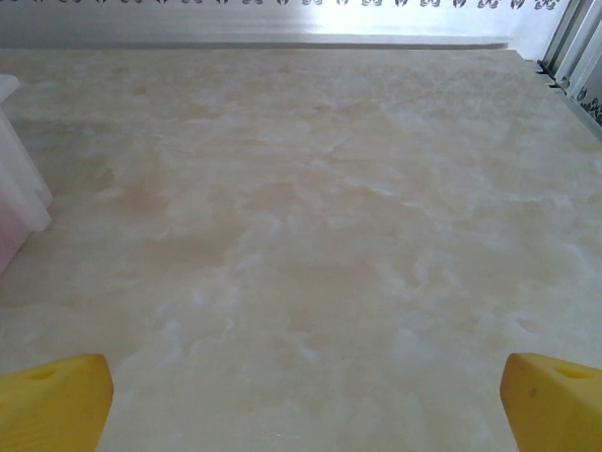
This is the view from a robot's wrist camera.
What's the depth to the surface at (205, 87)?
Approx. 0.348 m
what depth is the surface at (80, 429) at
Approx. 0.082 m
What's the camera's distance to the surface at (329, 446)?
Approx. 0.158 m
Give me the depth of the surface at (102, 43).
Approx. 0.414 m
